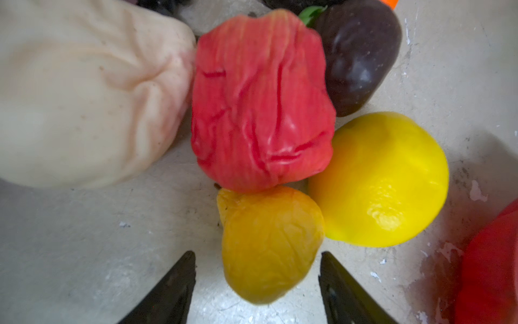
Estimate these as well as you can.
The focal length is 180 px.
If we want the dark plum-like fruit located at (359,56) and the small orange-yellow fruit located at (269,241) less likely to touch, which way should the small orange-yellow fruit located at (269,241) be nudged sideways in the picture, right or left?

left

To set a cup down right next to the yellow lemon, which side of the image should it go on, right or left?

right

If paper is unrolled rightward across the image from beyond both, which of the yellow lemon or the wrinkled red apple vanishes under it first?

the wrinkled red apple

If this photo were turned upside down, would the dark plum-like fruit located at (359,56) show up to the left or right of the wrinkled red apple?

left

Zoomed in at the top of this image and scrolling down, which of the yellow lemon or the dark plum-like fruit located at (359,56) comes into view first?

the dark plum-like fruit

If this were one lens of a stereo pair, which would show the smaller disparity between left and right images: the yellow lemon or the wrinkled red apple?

the yellow lemon

